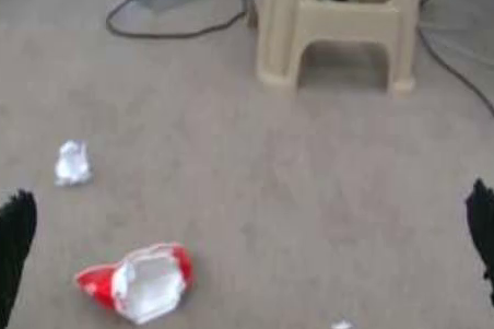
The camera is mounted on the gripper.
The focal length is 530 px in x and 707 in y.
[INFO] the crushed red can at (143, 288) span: 5.2 inches
